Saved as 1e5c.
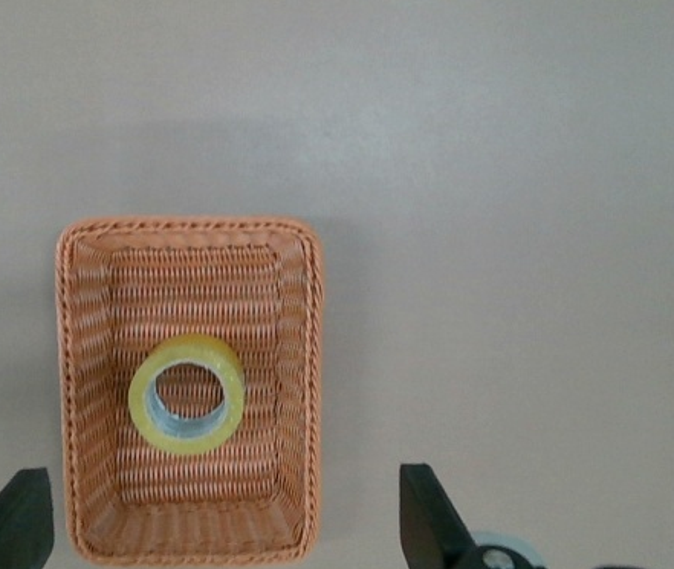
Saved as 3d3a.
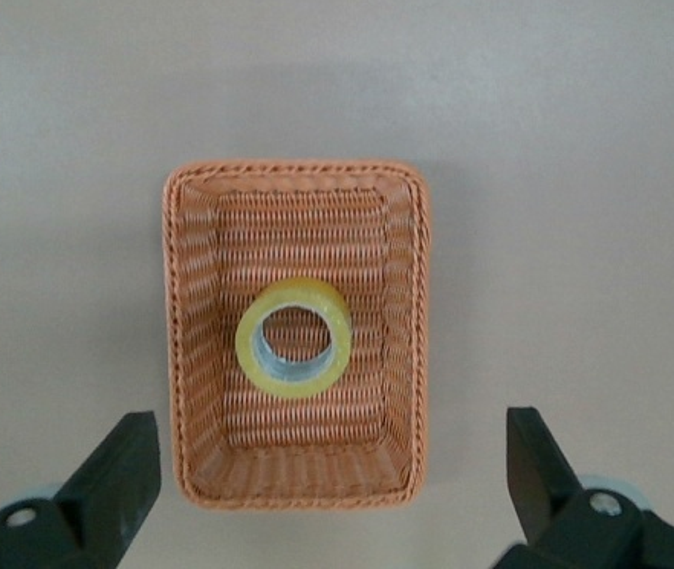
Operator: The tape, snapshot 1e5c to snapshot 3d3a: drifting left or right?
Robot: Right
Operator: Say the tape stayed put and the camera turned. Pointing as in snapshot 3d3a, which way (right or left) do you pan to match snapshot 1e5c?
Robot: Right
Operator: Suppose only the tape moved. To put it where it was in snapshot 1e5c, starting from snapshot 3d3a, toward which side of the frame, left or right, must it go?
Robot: Left
